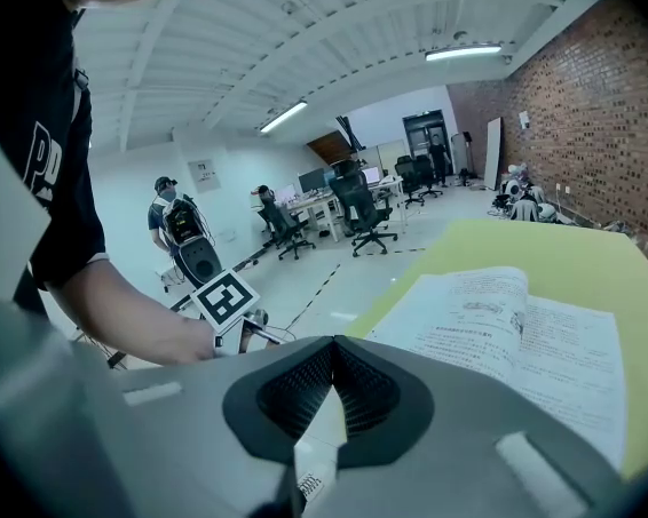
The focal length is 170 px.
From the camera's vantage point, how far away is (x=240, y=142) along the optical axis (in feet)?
10.743

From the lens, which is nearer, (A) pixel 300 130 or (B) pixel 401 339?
(B) pixel 401 339

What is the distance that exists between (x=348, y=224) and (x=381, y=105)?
4406 millimetres

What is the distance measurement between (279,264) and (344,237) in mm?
1193

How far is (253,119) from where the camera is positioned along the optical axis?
3.120 meters

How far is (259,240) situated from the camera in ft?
12.141

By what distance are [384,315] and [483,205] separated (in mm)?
3607

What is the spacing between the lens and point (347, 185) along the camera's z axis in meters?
1.810

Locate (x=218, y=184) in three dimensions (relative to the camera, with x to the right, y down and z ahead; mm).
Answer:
(-2014, -1382, 2860)

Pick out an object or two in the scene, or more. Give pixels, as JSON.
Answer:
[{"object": "standing person", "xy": [157, 213]}, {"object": "book", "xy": [518, 339]}]

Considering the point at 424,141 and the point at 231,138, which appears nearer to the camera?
the point at 231,138

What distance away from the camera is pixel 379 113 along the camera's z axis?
152.39 inches

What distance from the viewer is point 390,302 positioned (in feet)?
0.930

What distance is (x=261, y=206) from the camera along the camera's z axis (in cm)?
249.7

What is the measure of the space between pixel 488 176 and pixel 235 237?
20.478 ft

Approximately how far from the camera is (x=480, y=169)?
380.4 centimetres

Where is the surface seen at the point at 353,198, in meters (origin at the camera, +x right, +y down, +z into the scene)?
(0.325, -0.686, 1.866)

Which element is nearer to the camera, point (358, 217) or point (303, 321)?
point (303, 321)
